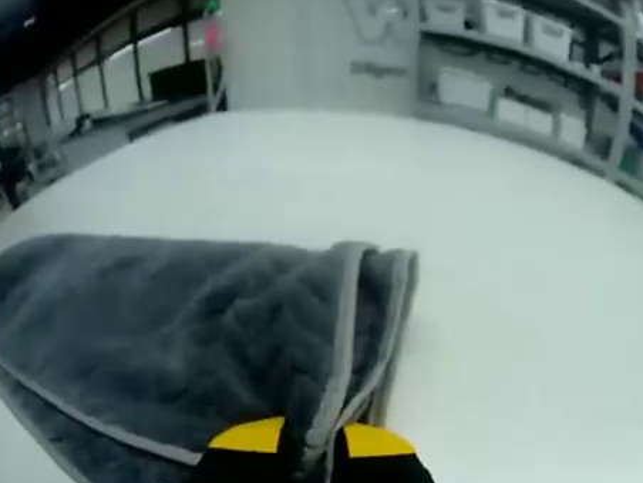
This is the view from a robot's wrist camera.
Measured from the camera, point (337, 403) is 93 millimetres away.
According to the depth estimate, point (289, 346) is 117 millimetres from the camera.
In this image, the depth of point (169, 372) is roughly 115 millimetres.
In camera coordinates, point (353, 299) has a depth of 127 millimetres.
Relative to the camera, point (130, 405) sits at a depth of 100 millimetres.
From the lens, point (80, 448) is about 80 millimetres away.
